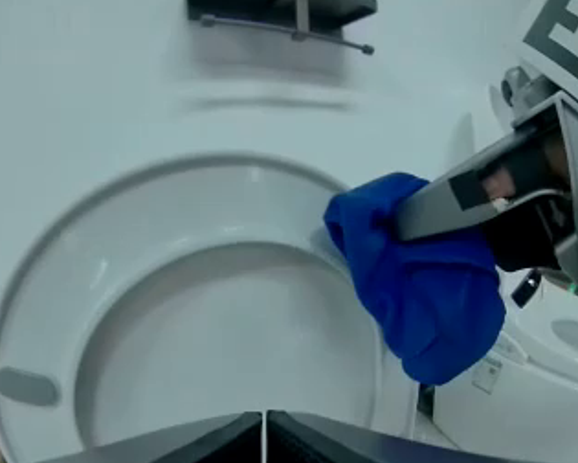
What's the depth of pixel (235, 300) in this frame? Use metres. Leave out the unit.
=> 0.179
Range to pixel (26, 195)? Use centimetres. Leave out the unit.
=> 29.0
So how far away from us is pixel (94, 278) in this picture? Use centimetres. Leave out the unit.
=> 13.5
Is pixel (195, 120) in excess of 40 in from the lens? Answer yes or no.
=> No.
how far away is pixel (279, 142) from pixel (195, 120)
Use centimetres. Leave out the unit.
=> 14.1
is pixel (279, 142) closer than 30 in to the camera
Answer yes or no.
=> Yes.
